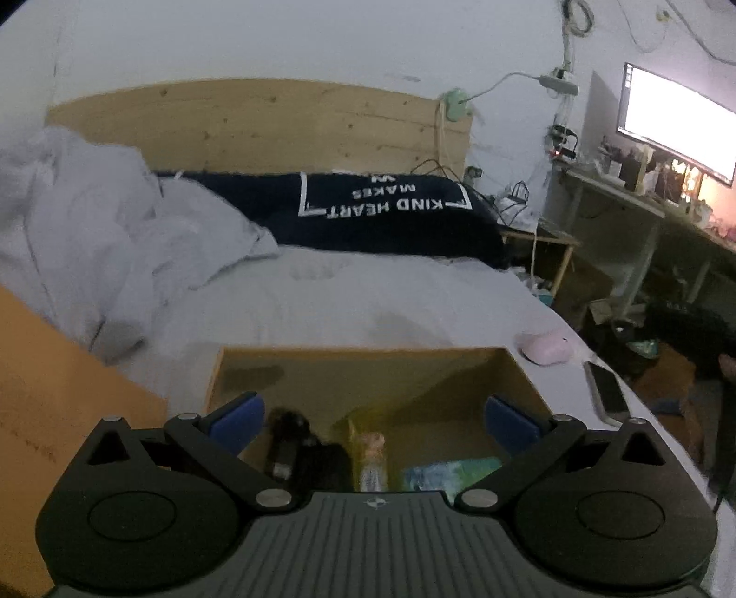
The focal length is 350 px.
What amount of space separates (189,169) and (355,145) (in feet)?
1.668

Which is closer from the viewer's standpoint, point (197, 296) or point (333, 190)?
point (197, 296)

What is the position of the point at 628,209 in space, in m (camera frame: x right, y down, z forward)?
(1.418, -0.514, 1.462)

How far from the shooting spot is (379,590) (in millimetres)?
36

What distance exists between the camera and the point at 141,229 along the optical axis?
1.759ft

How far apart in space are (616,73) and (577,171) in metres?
0.649

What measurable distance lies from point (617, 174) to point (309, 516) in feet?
4.945

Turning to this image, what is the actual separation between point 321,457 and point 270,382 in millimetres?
85

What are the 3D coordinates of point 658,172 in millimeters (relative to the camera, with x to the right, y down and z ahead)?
(1619, -747, 1345)

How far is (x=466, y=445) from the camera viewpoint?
358 millimetres

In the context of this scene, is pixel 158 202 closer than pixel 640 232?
Yes

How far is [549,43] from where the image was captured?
0.969 meters

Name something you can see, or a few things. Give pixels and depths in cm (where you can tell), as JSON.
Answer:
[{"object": "teal-printed packet", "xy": [450, 473], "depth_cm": 26.1}, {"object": "bed", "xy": [368, 303], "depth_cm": 60.4}, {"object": "lit monitor", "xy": [680, 121]}, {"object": "cluttered worktop", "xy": [647, 206], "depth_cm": 86.9}, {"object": "open cardboard box", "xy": [359, 357], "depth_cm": 31.6}, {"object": "pine headboard", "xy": [257, 121], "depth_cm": 88.3}]

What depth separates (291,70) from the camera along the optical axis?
86.0 cm

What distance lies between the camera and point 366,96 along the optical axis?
92.9 cm

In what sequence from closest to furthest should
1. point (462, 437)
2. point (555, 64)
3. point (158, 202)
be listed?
point (462, 437)
point (158, 202)
point (555, 64)

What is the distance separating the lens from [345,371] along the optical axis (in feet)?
1.054

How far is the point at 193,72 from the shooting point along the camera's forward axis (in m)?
0.768
